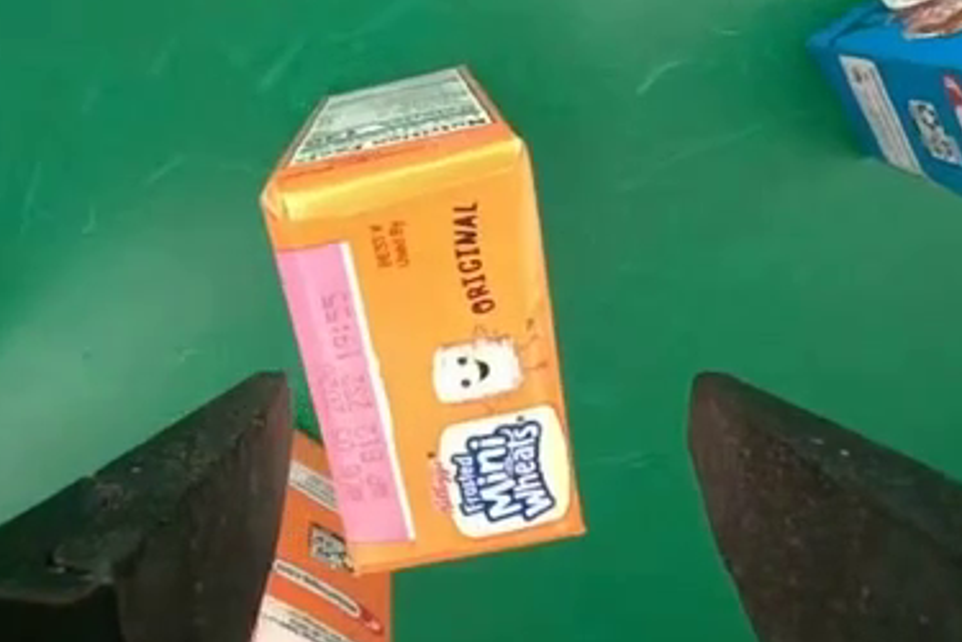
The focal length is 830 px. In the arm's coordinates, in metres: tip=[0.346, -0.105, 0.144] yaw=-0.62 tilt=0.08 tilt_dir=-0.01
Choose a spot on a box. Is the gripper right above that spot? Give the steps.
Box: pixel (411, 342)
Where the gripper would land: (472, 336)
Gap right in the picture ≈ -0.009 m
Gap up in the picture ≈ -0.001 m
Picture right, in the arm's axes = (cos(yaw), sin(yaw)) = (cos(-0.62), sin(-0.62)) = (0.814, -0.581)
Picture up, in the arm's axes = (-sin(yaw), cos(yaw)) = (0.581, 0.814)
Move = gap right × picture right + gap up × picture up = -0.009 × (0.814, -0.581) + (-0.001) × (0.581, 0.814) = (-0.008, 0.004) m
New position = tip + move = (0.346, -0.105) + (-0.008, 0.004) = (0.338, -0.101) m
Length of the move = √((-0.008)² + 0.004²) = 0.009 m
Lined up (within 0.02 m)? 0.009 < 0.02, so yes
